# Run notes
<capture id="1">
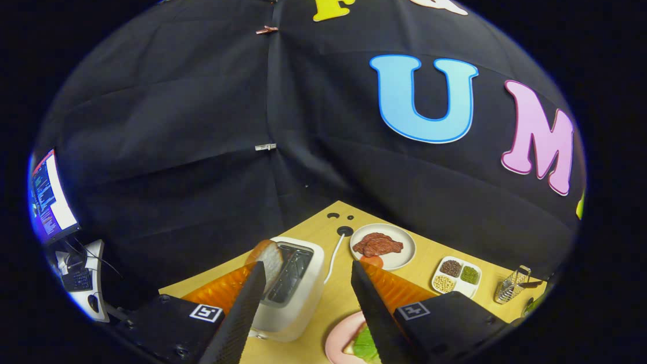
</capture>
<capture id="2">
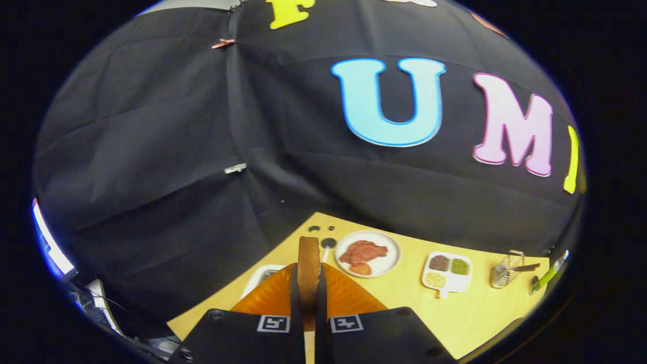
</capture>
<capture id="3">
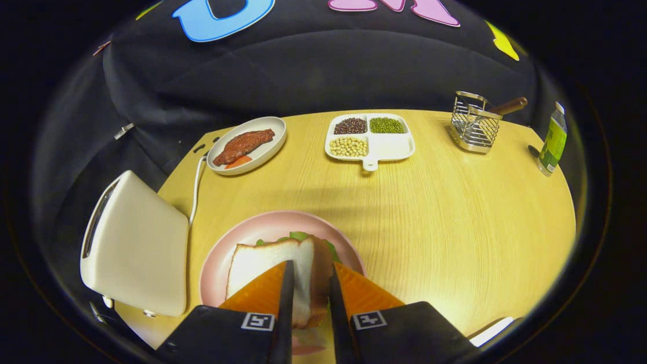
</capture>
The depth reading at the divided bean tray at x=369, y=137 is 31.8 centimetres.
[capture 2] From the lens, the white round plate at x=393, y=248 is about 51.5 centimetres away.
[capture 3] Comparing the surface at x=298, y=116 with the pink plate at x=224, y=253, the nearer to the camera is the pink plate at x=224, y=253.
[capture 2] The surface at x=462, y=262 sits 40.0 centimetres from the camera.
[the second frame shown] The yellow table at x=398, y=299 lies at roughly 35.4 centimetres from the camera.
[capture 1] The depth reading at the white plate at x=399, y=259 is 44.9 centimetres.
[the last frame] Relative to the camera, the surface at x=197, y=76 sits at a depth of 39.1 centimetres.
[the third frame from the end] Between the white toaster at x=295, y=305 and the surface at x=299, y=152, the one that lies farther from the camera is the surface at x=299, y=152.
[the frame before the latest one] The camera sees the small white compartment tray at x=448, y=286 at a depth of 34.0 centimetres.
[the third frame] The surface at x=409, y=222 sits 21.6 centimetres from the camera.
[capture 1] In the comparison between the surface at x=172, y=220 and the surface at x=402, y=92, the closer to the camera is the surface at x=402, y=92.
